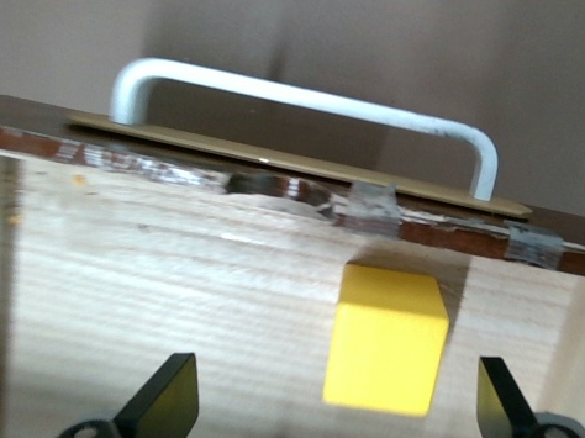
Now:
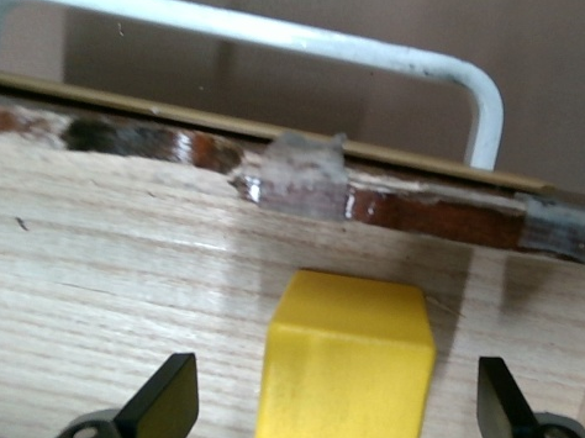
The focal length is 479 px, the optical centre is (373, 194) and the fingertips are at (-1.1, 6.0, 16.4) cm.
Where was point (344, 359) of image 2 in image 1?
[388, 328]
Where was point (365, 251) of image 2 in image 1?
[396, 251]
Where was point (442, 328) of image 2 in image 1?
[450, 307]
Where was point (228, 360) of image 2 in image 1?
[293, 329]
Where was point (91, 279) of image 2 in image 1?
[194, 269]
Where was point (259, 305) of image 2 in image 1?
[317, 289]
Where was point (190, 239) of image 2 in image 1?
[267, 241]
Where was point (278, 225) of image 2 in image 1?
[332, 231]
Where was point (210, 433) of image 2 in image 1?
[277, 382]
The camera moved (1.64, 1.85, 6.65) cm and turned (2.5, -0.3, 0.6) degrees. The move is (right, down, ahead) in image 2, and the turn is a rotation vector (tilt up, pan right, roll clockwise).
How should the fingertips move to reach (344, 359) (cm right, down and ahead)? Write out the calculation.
Match in image 1: (388, 328)
Lens distortion: small
Corrected for the turn = (388, 328) rotated by (-2.5, 0.3, -0.6) degrees = (392, 351)
Parallax in x = 392 - 344 = 48 px
Pixels from centre = 392 - 373 = 19 px
Depth = (focal length · move right - pixels from centre · move ahead) / parallax = (479 · 1.64 - 19 · 6.65) / 48 = (785.56 - 126.35) / 48 = 659.21 / 48 = 13.7 cm
Right of the camera = (x - centre x) · depth / focal length = (344 - 373) · 13.7 / 479 = -0.8 cm
Down from the camera = (y - centre y) · depth / focal length = (359 - 194) · 13.7 / 479 = 4.7 cm
Offset = (right, down, depth) - fingertips = (-0.8, 4.7, 13.7) - (-1.1, 6.0, 16.4) = (0.3, -1.3, -2.7) cm
Between the fingers? maybe
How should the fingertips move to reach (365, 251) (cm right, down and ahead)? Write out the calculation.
Match in image 1: (396, 251)
Lens distortion: small
Corrected for the turn = (396, 251) rotated by (-2.5, 0.3, -0.6) degrees = (399, 272)
Parallax in x = 399 - 365 = 34 px
Pixels from centre = 399 - 373 = 26 px
Depth = (focal length · move right - pixels from centre · move ahead) / parallax = (479 · 1.64 - 26 · 6.65) / 34 = (785.56 - 172.9) / 34 = 612.66 / 34 = 18.0 cm
Right of the camera = (x - centre x) · depth / focal length = (365 - 373) · 18.0 / 479 = -0.3 cm
Down from the camera = (y - centre y) · depth / focal length = (251 - 194) · 18.0 / 479 = 2.1 cm
Offset = (right, down, depth) - fingertips = (-0.3, 2.1, 18.0) - (-1.1, 6.0, 16.4) = (0.8, -3.9, 1.6) cm
Between the fingers? no
